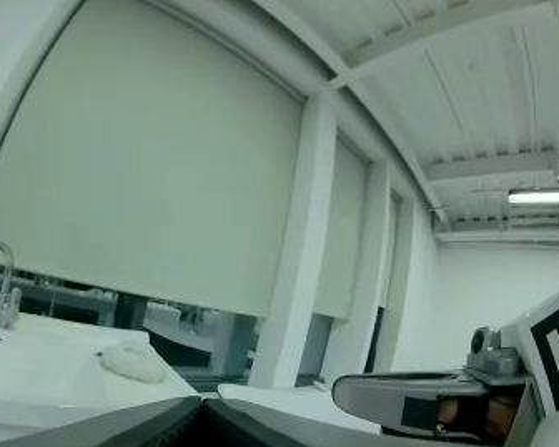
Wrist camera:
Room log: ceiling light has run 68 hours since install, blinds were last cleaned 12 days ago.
Compared to the faucet at [7, 293], how much farther from the lens is pixel [127, 276]?
0.50 m
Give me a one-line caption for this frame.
A tilted wrist-camera view of a bright white room with tall windows and pale roller blinds mostly pulled down.
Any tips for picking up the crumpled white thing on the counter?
It looks soft, so pinch a raised fold gently and lift slowly.
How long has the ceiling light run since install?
68 hours
What is the true 3D distance from the faucet at [7, 293] to pixel [326, 155]?
1.88 m
If I'm looking through this camera, how far away is pixel [308, 183]?
1.69 m
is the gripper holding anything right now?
I can't see anything clearly held in the gripper from this view.
